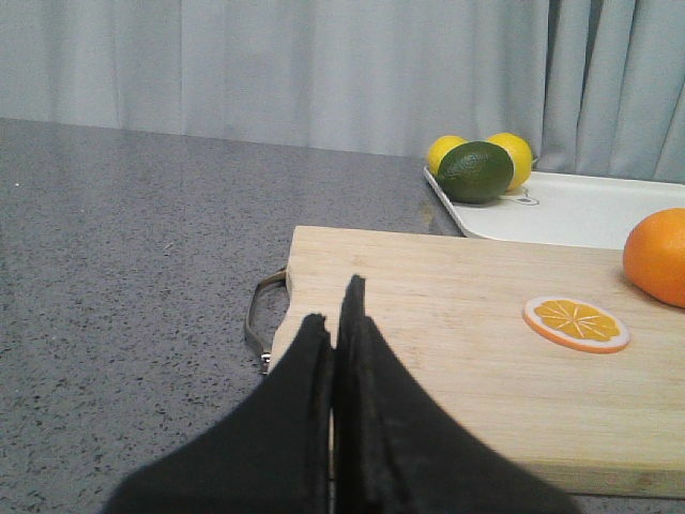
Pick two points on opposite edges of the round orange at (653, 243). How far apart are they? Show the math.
True span ≈ 5.7 cm
Edge pixels: (653, 213), (653, 297)
Span in pixels = 297 - 213 = 84 px
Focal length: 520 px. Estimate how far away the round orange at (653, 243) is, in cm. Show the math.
Distance = focal length · true span / span in pixels = 520 · 5.7 / 84 = 35.3 cm
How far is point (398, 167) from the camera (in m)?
0.716
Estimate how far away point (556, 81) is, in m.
0.740
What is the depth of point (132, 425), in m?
0.222
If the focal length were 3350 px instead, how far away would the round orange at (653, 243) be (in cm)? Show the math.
Distance = focal length · true span / span in pixels = 3350 · 5.7 / 84 = 227.3 cm
